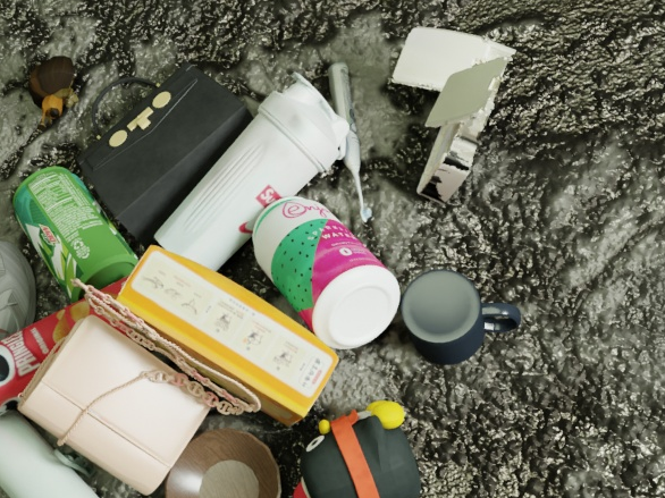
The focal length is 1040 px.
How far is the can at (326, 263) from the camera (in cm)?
99.2
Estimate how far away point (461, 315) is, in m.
0.934
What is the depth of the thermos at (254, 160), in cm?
106.9
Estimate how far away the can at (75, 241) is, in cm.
111.3
